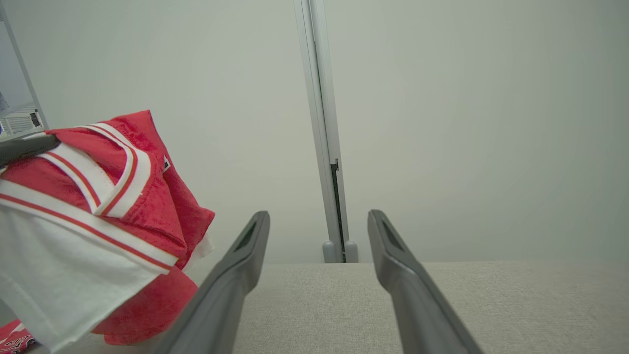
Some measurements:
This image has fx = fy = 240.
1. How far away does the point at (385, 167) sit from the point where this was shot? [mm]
664 mm.
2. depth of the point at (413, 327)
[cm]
6.2 cm.
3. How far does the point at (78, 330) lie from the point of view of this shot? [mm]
174 mm.
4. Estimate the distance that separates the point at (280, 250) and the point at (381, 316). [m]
0.564 m.
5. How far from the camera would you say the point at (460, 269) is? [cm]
38.4 cm.
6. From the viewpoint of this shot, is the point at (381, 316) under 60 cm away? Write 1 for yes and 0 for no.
1
